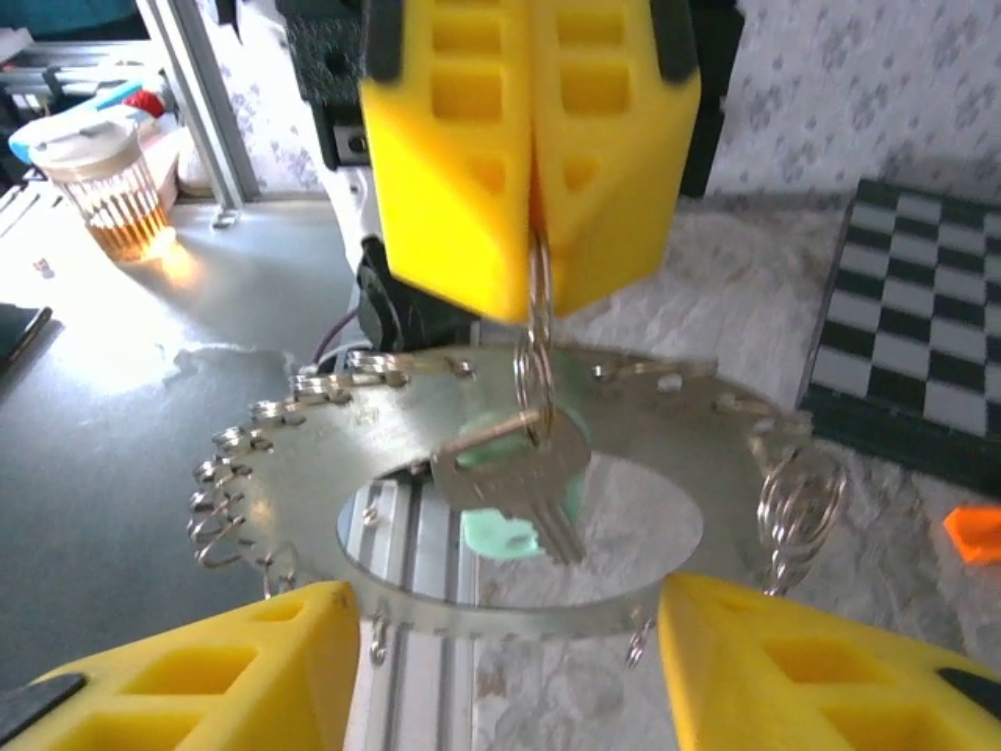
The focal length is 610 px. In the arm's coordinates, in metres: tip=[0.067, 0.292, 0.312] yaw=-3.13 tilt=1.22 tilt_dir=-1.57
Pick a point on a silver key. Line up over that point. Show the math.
Silver key: at (504, 471)
Where the gripper would land: below the image
Offset right in the image ~ 0.000 m
Offset up in the image ~ 0.021 m
Image right, in the arm's axes = (cos(yaw), sin(yaw)) = (cos(-3.13), sin(-3.13)) = (-1.000, -0.012)
Image up, in the arm's axes = (-sin(yaw), cos(yaw)) = (0.012, -1.000)
Move = offset right * image right + offset up * image up = 0.000 * (-1.000, -0.012) + 0.021 * (0.012, -1.000) = (0.000, -0.021) m
Target = tip + move = (0.067, 0.292) + (0.000, -0.021) = (0.067, 0.271) m
Distance to move = sqrt(0.000**2 + (-0.021)**2) = 0.021 m
Lined up before moving (within 0.02 m)? 0.021 >= 0.02, so no
